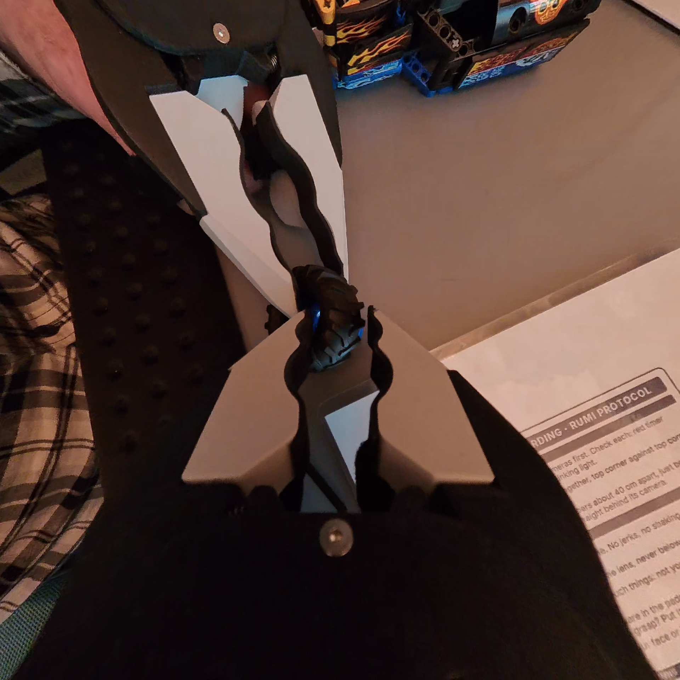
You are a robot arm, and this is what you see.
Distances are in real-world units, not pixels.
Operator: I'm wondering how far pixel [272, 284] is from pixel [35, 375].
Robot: My estimate is 7 inches.
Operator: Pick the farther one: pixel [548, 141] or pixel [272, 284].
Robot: Pixel [548, 141] is farther.
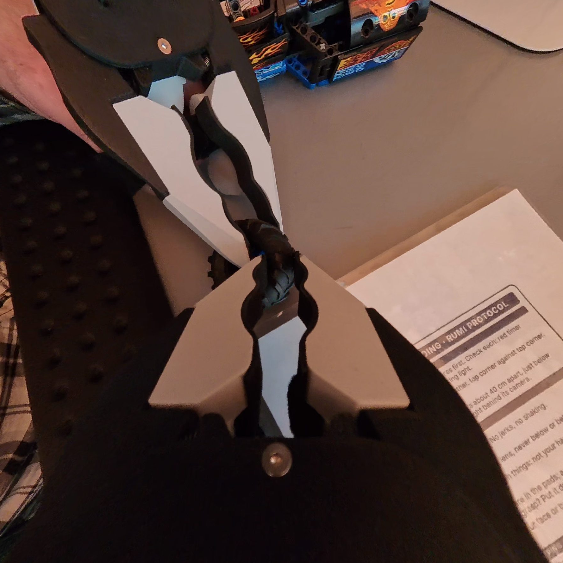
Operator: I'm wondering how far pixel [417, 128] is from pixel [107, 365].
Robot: My estimate is 11 inches.
